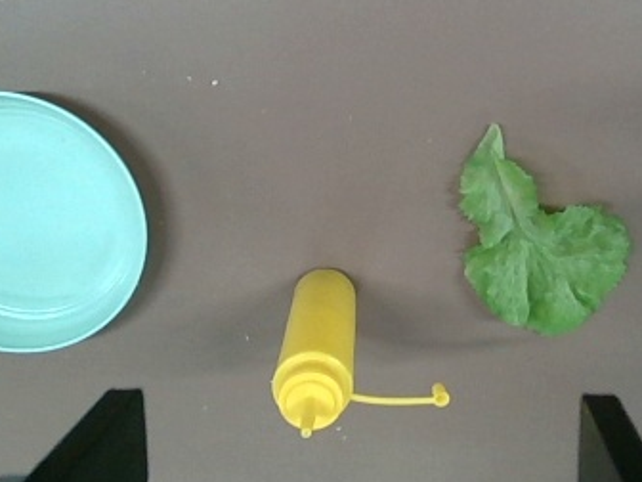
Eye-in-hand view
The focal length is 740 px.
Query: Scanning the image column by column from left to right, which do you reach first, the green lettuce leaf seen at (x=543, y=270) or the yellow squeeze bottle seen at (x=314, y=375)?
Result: the yellow squeeze bottle
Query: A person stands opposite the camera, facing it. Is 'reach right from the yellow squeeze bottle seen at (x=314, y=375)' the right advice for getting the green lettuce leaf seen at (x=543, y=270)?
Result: no
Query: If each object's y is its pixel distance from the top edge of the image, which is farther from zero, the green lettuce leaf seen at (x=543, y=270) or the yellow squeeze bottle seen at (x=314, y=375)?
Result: the yellow squeeze bottle
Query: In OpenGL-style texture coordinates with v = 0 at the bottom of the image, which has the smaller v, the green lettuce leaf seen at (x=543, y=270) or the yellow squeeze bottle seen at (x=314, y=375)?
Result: the yellow squeeze bottle
